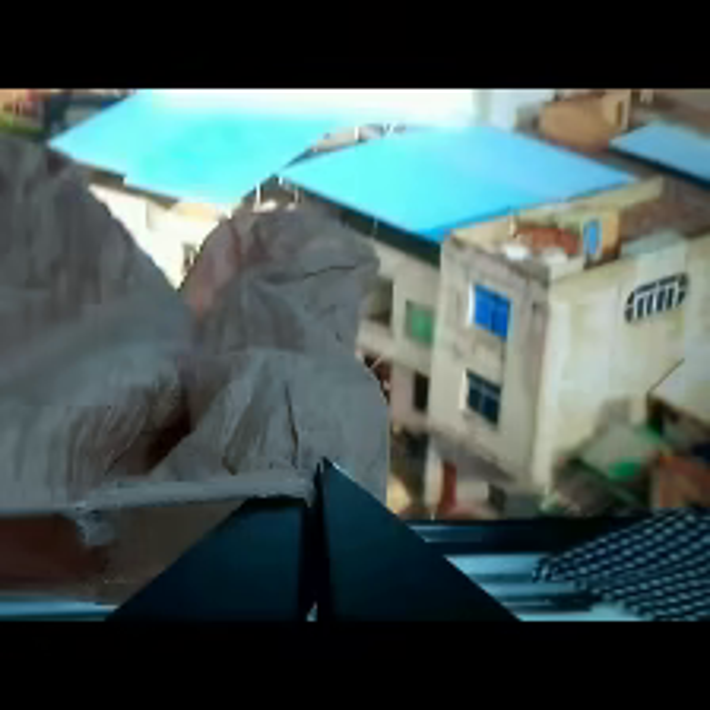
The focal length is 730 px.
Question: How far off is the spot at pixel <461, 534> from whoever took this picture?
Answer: approximately 0.530 meters

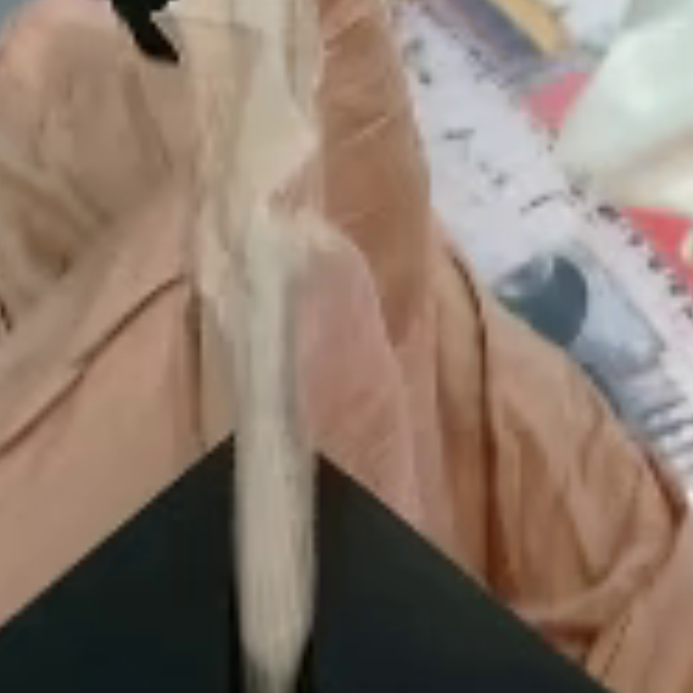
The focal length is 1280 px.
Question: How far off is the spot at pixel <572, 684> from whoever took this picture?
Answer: approximately 0.149 meters

